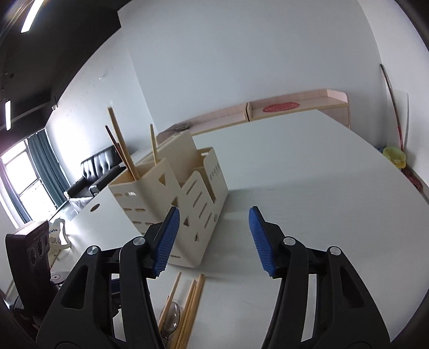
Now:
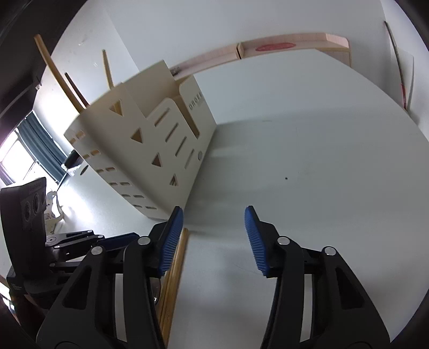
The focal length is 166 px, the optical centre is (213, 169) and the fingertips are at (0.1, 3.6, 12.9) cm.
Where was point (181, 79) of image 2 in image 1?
[203, 149]
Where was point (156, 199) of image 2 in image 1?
[183, 250]
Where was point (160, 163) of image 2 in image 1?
[188, 224]
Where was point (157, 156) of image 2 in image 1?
[187, 218]
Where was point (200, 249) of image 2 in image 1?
[214, 291]
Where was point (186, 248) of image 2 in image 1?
[202, 290]
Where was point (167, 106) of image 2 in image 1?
[195, 178]
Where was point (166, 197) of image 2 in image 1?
[190, 250]
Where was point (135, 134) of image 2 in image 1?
[173, 200]
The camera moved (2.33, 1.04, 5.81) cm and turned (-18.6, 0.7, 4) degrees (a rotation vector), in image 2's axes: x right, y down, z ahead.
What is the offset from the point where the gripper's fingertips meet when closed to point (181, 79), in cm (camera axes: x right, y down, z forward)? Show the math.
Match in image 1: (203, 149)
Lens distortion: too large to triangulate
Depth by eye ≈ 26.0 cm
Right of the camera ≈ -5.8 cm
Down from the camera ≈ -16.1 cm
From the fingertips = (right, down, depth) - fingertips = (-5.8, -16.1, 26.0) - (0.1, 3.6, 12.9) = (-5.9, -19.7, 13.1) cm
Between the fingers? no
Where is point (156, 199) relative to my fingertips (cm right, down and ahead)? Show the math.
Match in image 1: (183, 250)
Lens distortion: noticeable, but triangulation still works here
Without the rotation = (183, 250) rotated by (18.6, -0.7, -4) degrees = (187, 192)
Disparity in x = 187 - 156 = 31 px
Pixels from centre = 187 - 213 = -26 px
Depth = (focal length × move right - pixels from centre × move ahead) / disparity = (166 × 2.33 - (-26) × 5.81) / 31 = (386.78 - (-151.06)) / 31 = 537.84 / 31 = 17.3 cm
Right of the camera ≈ -6.4 cm
Down from the camera ≈ 3.3 cm
From the fingertips = (right, down, depth) - fingertips = (-6.4, 3.3, 17.3) - (0.1, 3.6, 12.9) = (-6.5, -0.3, 4.4) cm
Between the fingers? no
